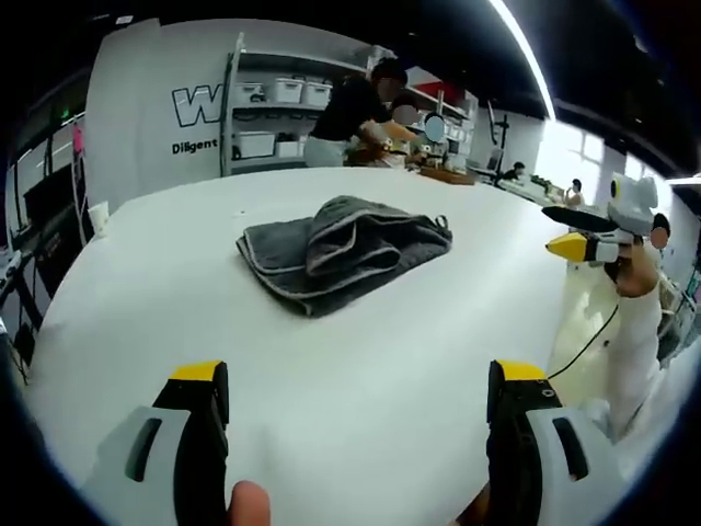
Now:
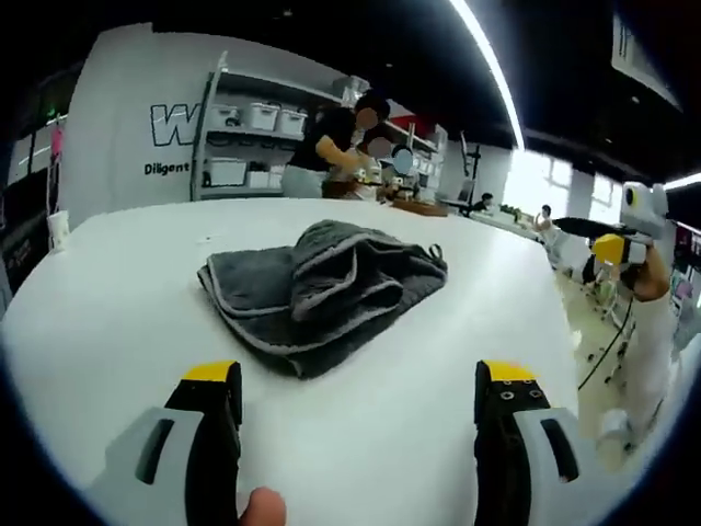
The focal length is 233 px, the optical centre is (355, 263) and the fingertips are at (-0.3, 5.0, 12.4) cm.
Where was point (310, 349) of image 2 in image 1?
[318, 295]
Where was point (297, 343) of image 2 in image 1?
[309, 291]
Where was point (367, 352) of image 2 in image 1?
[364, 301]
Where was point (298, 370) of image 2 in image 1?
[308, 311]
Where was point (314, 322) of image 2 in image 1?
[321, 277]
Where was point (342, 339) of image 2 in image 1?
[343, 289]
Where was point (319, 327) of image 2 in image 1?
[325, 280]
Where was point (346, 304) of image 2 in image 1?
[347, 264]
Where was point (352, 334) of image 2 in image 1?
[351, 287]
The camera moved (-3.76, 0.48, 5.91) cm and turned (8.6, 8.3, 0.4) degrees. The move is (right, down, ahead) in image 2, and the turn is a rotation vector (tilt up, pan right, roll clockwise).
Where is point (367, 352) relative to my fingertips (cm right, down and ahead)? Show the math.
Same point in image 1: (364, 301)
Lens distortion: small
With the camera's turn undone = (364, 301) rotated by (-8.6, -8.3, -0.4) degrees = (330, 338)
Disparity in x = 330 - 367 = -37 px
Pixels from centre = 330 - 355 = -25 px
Depth = (focal length * move right - pixels from centre * move ahead) / disparity = (233 * (-3.76) - (-25) * 5.91) / (-37) = (-876.08 - (-147.75)) / (-37) = -728.33 / (-37) = 19.7 cm
Right of the camera ~ 1.1 cm
Down from the camera ~ 7.9 cm
Offset = (right, down, depth) - fingertips = (1.1, 7.9, 19.7) - (-0.3, 5.0, 12.4) = (1.4, 2.9, 7.3) cm
If I closed now, would that point be between the fingertips? no
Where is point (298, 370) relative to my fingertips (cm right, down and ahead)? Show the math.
Same point in image 1: (308, 311)
Lens distortion: too large to triangulate
Depth ~ 14.7 cm
Right of the camera ~ -4.0 cm
Down from the camera ~ 7.5 cm
Offset = (right, down, depth) - fingertips = (-4.0, 7.5, 14.7) - (-0.3, 5.0, 12.4) = (-3.7, 2.5, 2.3) cm
If I closed now, would that point be between the fingertips? no
